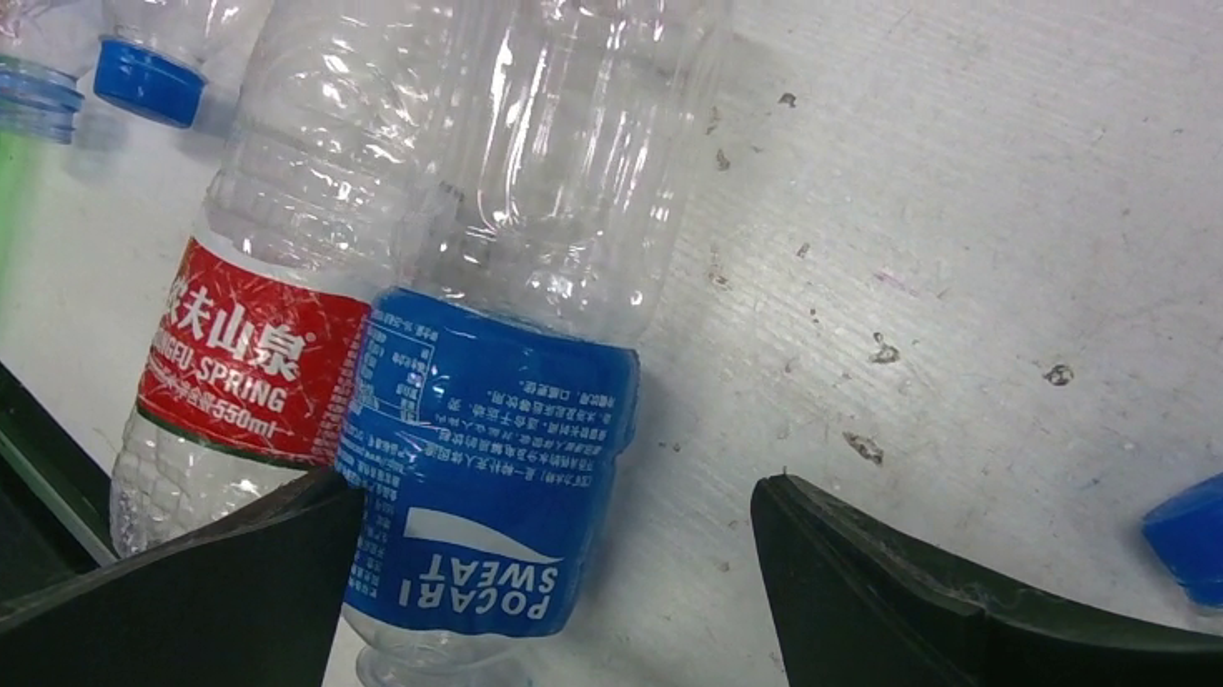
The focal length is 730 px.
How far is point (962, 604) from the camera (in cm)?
7.9
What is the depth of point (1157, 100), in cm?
15.9
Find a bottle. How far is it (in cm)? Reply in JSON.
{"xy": [488, 431], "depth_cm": 14.3}
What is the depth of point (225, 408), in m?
0.177
